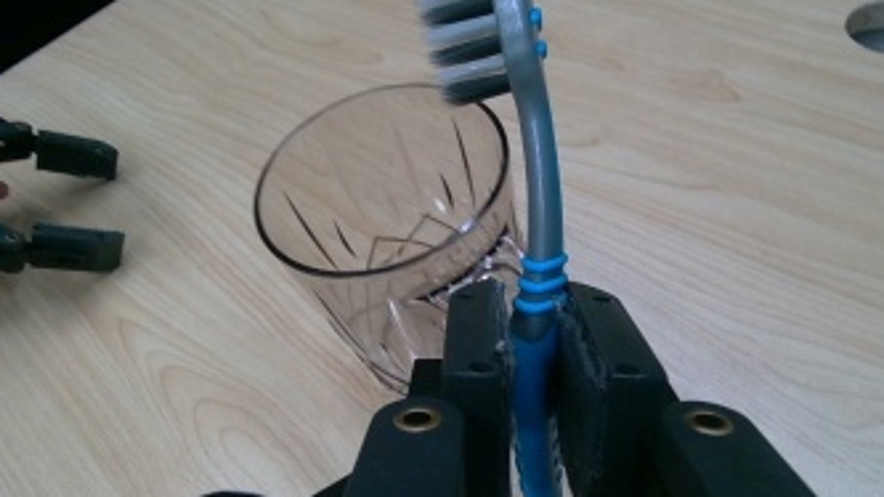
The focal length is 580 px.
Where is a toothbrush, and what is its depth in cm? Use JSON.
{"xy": [489, 51], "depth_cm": 8.8}
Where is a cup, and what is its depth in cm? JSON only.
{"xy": [386, 224], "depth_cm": 22.4}
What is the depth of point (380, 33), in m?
0.391
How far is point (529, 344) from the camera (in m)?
0.096
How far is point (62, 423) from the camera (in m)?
0.263
